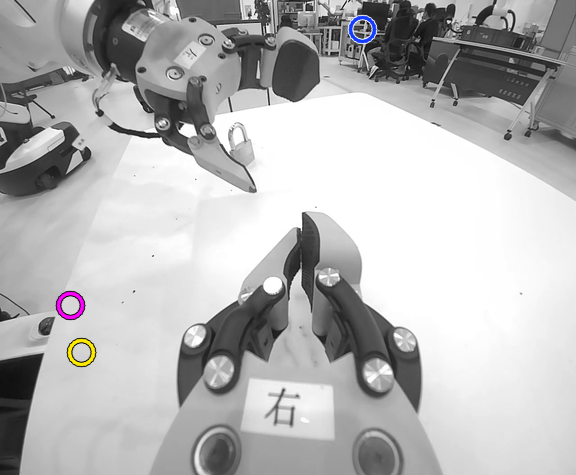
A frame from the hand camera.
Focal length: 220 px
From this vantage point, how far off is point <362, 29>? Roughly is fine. roughly 384 cm
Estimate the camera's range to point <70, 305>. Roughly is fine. roughly 19 cm
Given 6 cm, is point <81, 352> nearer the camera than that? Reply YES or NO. NO
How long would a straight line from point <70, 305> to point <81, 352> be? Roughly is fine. roughly 6 cm
